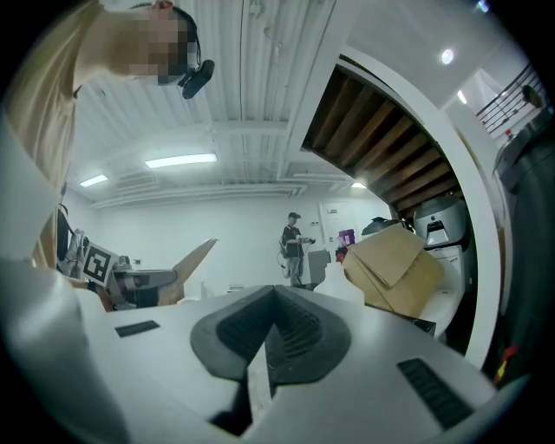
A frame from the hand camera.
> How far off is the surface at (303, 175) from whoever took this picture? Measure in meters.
2.549 meters.
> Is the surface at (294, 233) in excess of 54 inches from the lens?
Yes.
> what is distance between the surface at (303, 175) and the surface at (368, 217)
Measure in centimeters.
252.9 centimeters.
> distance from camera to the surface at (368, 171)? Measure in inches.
73.5 inches.
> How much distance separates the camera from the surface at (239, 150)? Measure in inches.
84.2 inches.
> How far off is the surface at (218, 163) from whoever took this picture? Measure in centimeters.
237.4 centimeters.
